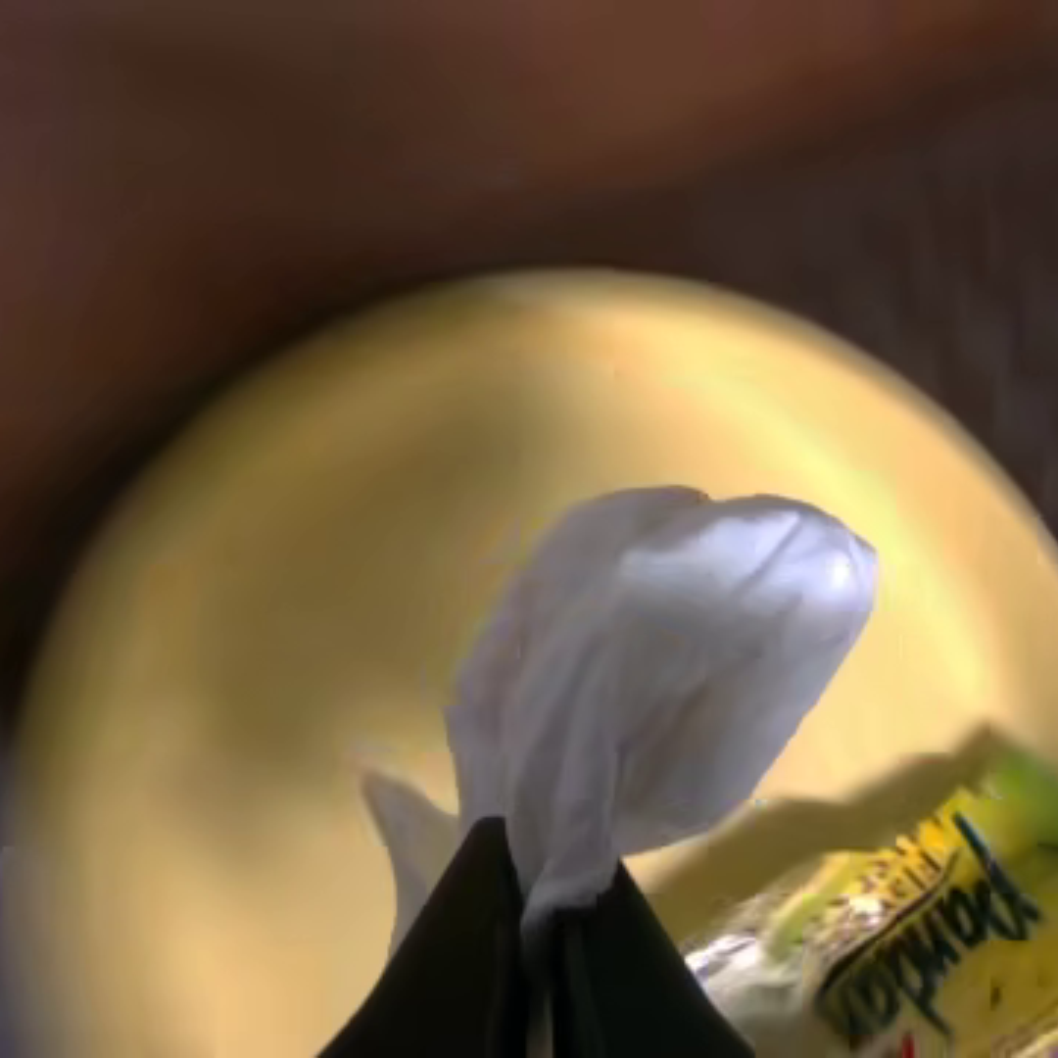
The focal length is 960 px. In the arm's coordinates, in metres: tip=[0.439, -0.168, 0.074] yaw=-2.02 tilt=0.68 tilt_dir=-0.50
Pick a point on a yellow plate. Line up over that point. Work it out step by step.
Yellow plate: at (307, 553)
Where the gripper would land: (501, 815)
Error right in the picture ≈ -0.037 m
Error up in the picture ≈ 0.047 m
Picture right, in the arm's axes = (cos(yaw), sin(yaw)) = (cos(-2.02), sin(-2.02)) = (-0.434, -0.901)
Picture up, in the arm's axes = (-sin(yaw), cos(yaw)) = (0.901, -0.434)
Move = error right * picture right + error up * picture up = -0.037 * (-0.434, -0.901) + 0.047 * (0.901, -0.434) = (0.058, 0.013) m
Target = tip + move = (0.439, -0.168) + (0.058, 0.013) = (0.497, -0.155) m
Distance to move = sqrt(0.058^2 + 0.013^2) = 0.059 m
Already lined up (within 0.02 m)? 0.059 >= 0.02, so no
